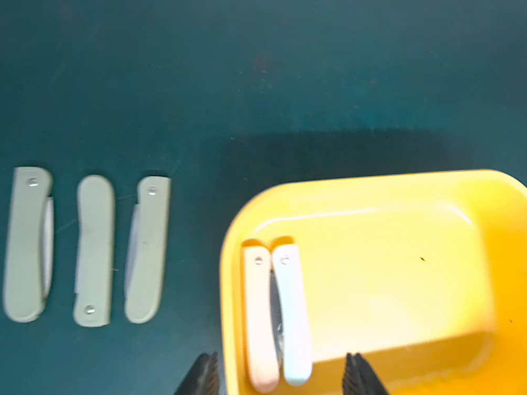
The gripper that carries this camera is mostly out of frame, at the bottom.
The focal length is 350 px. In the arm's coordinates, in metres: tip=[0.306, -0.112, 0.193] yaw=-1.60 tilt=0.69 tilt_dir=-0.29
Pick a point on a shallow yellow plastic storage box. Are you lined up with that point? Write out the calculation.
Shallow yellow plastic storage box: pixel (430, 263)
Going straight down, the gripper lands at: (238, 303)
Gap right in the image ≈ 0.162 m
Gap up in the image ≈ 0.024 m
Image right, in the arm's axes = (cos(yaw), sin(yaw)) = (cos(-1.60), sin(-1.60)) = (-0.029, -1.000)
Image up, in the arm's axes = (-sin(yaw), cos(yaw)) = (1.000, -0.029)
Move = gap right × image right + gap up × image up = 0.162 × (-0.029, -1.000) + 0.024 × (1.000, -0.029) = (0.019, -0.163) m
Goal = tip + move = (0.306, -0.112) + (0.019, -0.163) = (0.325, -0.275) m
Distance to move = √(0.019² + (-0.163)²) = 0.164 m
Lined up (within 0.02 m)? 0.164 ≥ 0.02, so no
